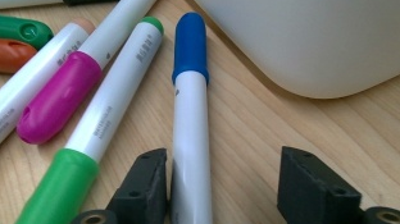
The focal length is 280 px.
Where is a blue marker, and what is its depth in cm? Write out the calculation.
Position in the image: (191, 144)
Opposite edges: (172, 156), (209, 156)
Span in the image = 209 - 172 = 37 px
True span: about 1.2 cm
Depth = focal length * true span / span in the image = 280 * 1.2 / 37 = 9.1 cm
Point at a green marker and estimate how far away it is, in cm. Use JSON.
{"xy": [95, 144], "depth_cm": 11.0}
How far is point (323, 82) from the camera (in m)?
0.114
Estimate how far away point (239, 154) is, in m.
0.120
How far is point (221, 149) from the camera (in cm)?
12.1
